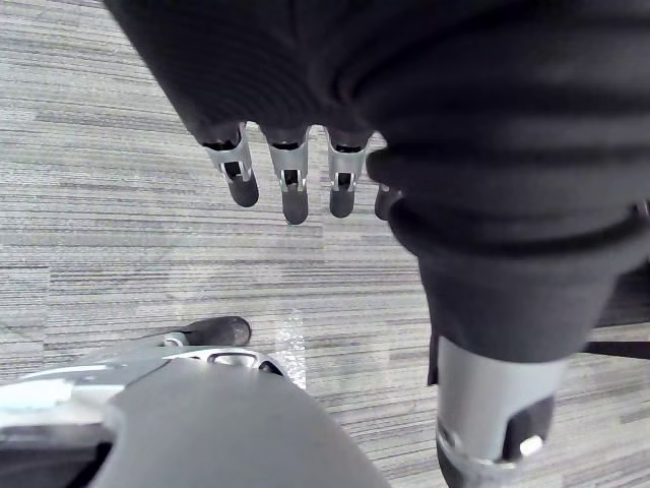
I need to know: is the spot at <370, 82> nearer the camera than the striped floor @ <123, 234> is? yes
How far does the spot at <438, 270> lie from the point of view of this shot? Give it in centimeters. The spot at <438, 270> sits about 7.5 centimeters away.
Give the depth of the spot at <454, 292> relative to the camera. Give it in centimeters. The spot at <454, 292> sits about 7.4 centimeters away.
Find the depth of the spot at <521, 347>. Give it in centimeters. Its depth is about 7.2 centimeters.
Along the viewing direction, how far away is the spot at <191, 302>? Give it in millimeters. Maybe 545 millimeters.
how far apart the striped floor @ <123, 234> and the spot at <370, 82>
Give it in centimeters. It's about 59.5 centimeters.
